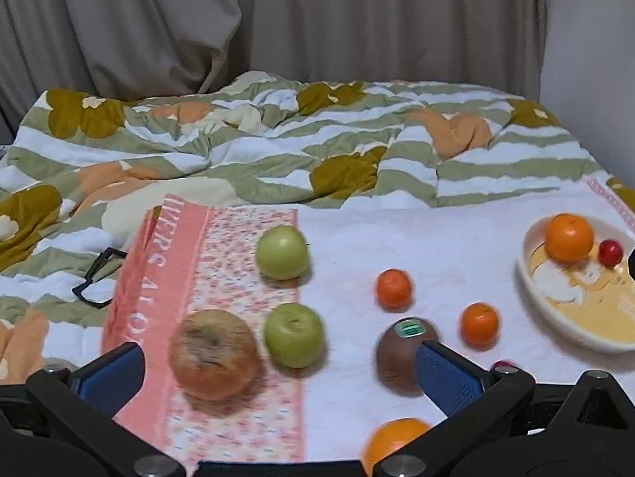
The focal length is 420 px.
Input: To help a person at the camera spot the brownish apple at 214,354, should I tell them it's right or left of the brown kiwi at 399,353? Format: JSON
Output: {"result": "left"}
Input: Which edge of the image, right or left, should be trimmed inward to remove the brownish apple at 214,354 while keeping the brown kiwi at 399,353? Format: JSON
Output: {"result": "left"}
